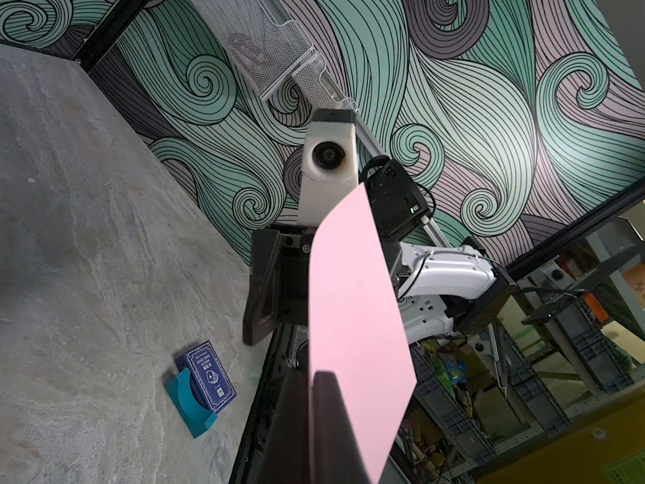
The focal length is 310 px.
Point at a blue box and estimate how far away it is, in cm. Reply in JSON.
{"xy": [211, 388], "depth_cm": 44.8}
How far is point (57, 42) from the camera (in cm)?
66.1
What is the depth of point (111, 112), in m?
0.69
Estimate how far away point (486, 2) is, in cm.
66.9
